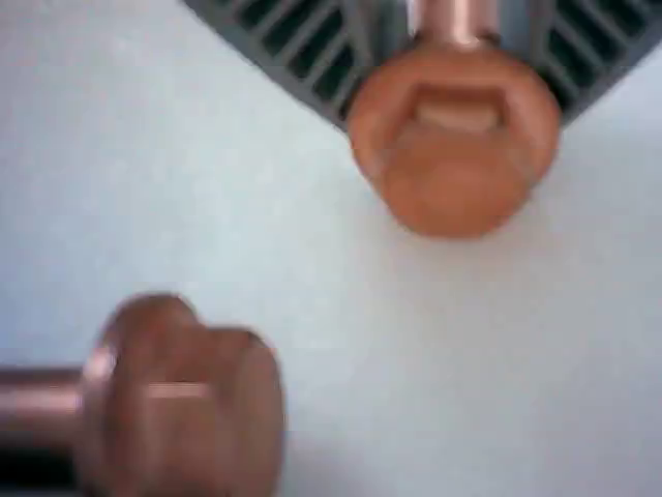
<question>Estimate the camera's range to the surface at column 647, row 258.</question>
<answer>It's roughly 12.4 centimeters from the lens.</answer>
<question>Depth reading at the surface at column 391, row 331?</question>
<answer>Depth: 14.7 centimeters.</answer>
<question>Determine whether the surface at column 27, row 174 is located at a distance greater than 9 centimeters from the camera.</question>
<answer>Yes.</answer>
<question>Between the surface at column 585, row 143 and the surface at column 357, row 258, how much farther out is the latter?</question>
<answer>Close to 2.3 centimeters.</answer>
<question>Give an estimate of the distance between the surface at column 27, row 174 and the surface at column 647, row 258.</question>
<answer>About 15.6 centimeters.</answer>
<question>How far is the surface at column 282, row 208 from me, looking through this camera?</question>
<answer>11.1 centimeters from the camera.</answer>
